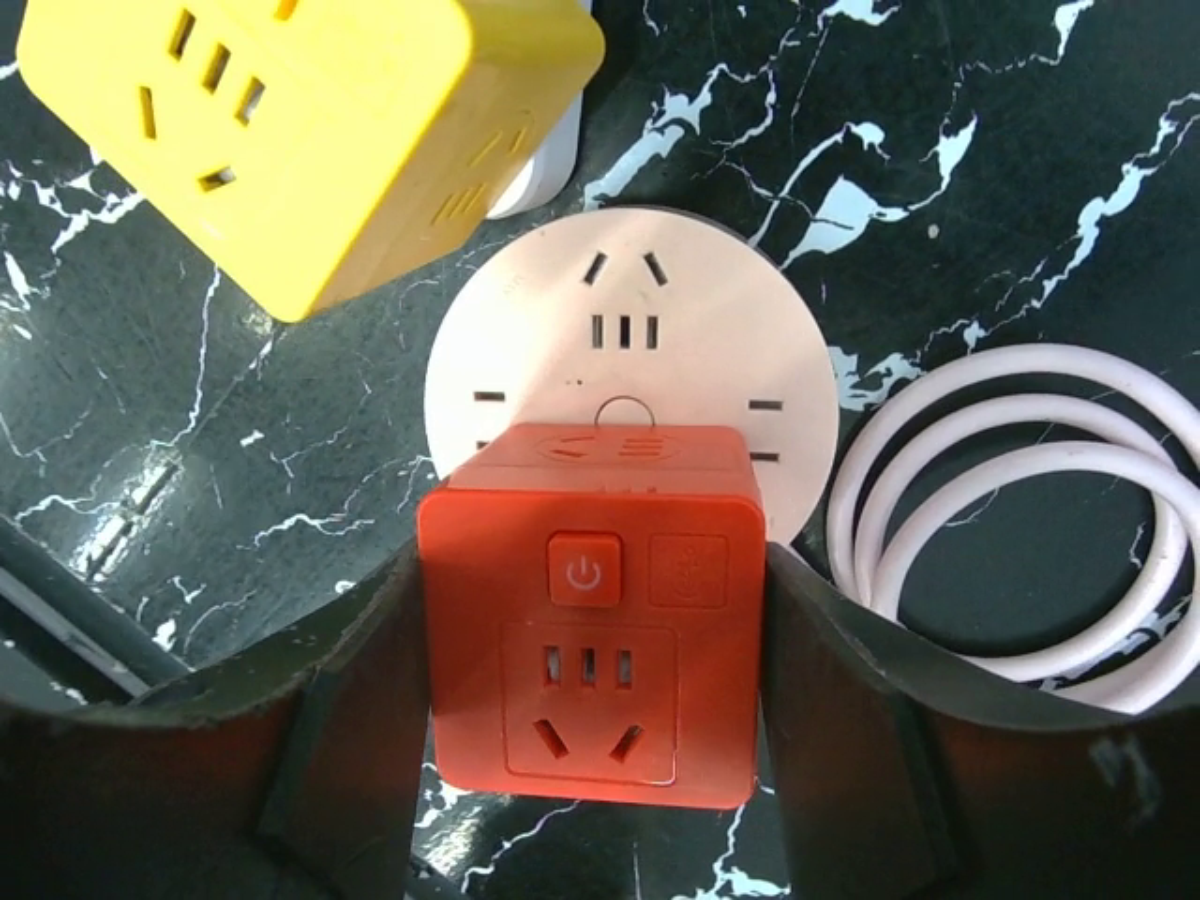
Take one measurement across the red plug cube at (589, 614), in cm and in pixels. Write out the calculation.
True size ≈ 5.5 cm
Edge pixels: (428, 612), (760, 618)
Size in the image = √((760 - 428)² + (618 - 612)²) = 332 px
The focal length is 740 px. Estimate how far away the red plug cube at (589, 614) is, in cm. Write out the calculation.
Depth = focal length × true size / size in the image = 740 × 5.5 / 332 = 12.3 cm
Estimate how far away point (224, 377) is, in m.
0.219
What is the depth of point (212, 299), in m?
0.211
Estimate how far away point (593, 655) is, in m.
0.125
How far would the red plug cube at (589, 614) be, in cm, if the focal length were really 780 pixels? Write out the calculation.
Depth = focal length × true size / size in the image = 780 × 5.5 / 332 = 12.9 cm
